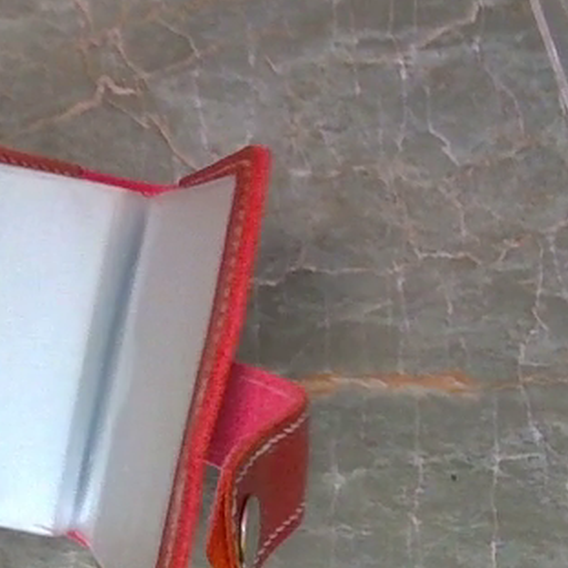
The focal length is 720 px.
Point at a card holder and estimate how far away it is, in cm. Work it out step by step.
Pixel: (55, 304)
Endpoints: (46, 533), (75, 167)
Size in the image = √((75 − 46)² + (533 − 167)²) = 367 px
Physical size ≈ 10.1 cm
Depth = focal length × physical size ÷ size in the image = 720 × 10.1 ÷ 367 = 19.8 cm
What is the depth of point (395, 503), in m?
0.181
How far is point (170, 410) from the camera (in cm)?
15.3
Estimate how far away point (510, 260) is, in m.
0.175
